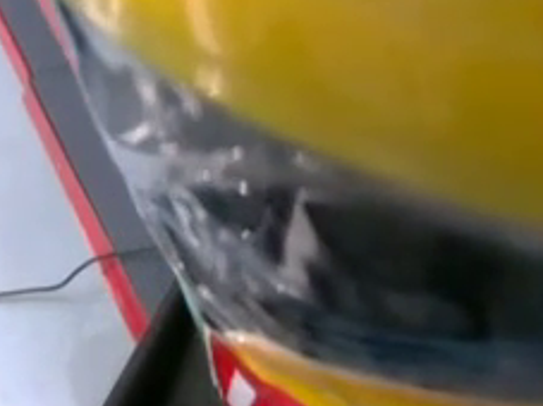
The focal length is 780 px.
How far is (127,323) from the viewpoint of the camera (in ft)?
4.050

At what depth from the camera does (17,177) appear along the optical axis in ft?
4.729

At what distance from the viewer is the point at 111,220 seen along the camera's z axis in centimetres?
127.7

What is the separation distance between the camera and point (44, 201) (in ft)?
4.609

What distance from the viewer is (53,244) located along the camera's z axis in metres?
1.353

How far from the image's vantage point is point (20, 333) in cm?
127.9

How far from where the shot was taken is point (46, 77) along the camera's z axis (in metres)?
1.475
